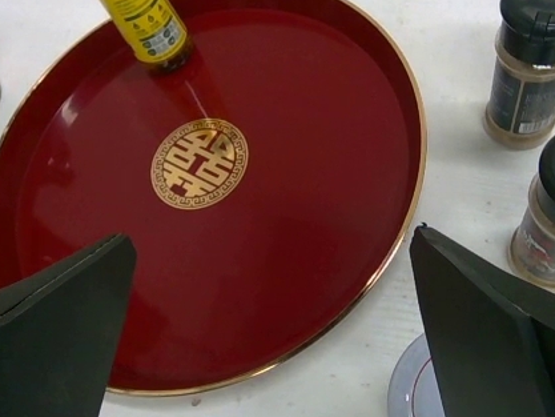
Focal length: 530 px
Which one is closer to the lens, the point at x=306, y=396 or the point at x=386, y=61, in this image?
The point at x=306, y=396
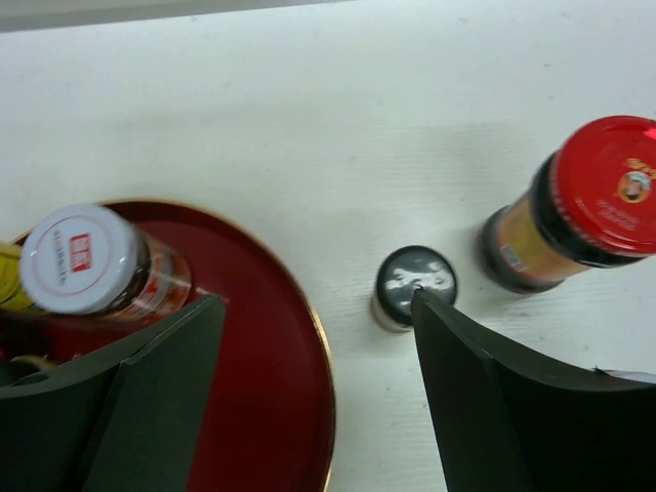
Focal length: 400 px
Which one is closer to the lens, the point at x=467, y=443 or the point at x=304, y=201, in this image?
The point at x=467, y=443
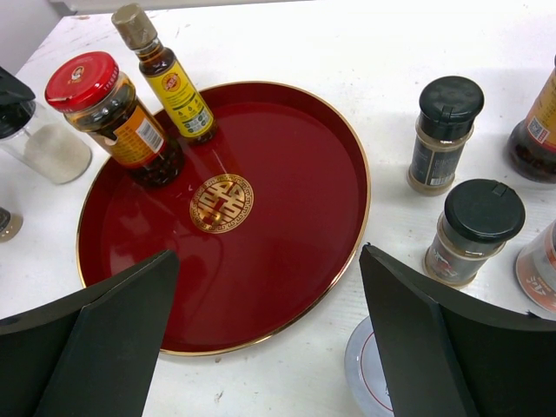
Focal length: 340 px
Which one is closer to the lens, the point at x=109, y=251 or the point at x=230, y=374, in this image?
The point at x=230, y=374
